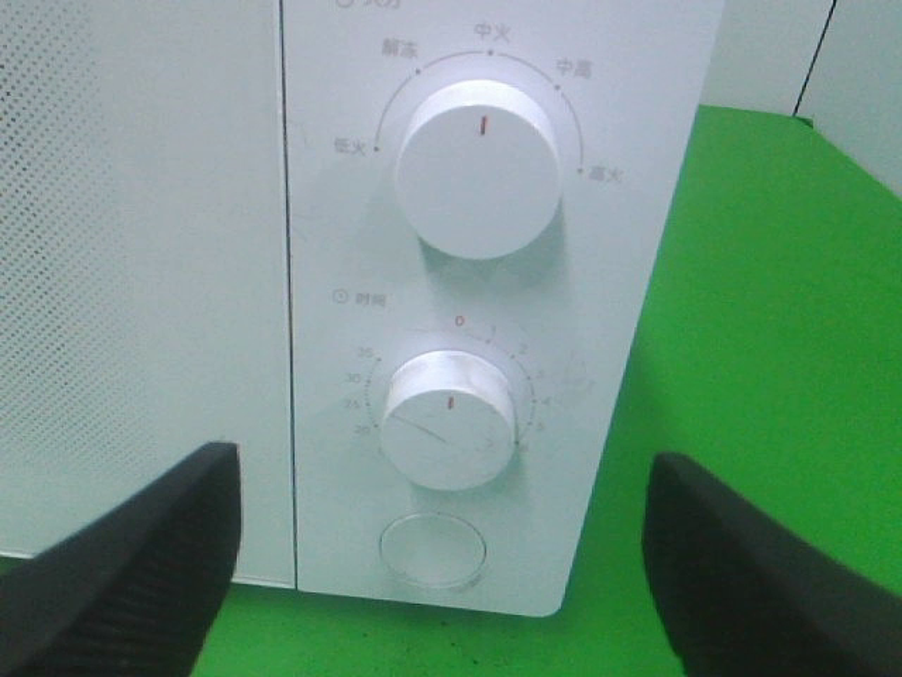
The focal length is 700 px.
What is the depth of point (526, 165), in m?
0.153
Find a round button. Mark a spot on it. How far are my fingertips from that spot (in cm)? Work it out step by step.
Where the fingertips would meet: at (452, 495), depth ≈ 12.0 cm
Round button: at (434, 552), depth ≈ 23.6 cm
Forward = object depth - fingertip depth = 23.6 - 12.0 = 11.6 cm
Right of the fingertips ≈ -0.6 cm
Down from the fingertips ≈ 4.9 cm
Distance = sqrt(forward^2 + right^2 + down^2) = sqrt(11.6^2 + (-0.6)^2 + 4.9^2) = 12.6 cm
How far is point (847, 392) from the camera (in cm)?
41.5
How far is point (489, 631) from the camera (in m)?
0.260
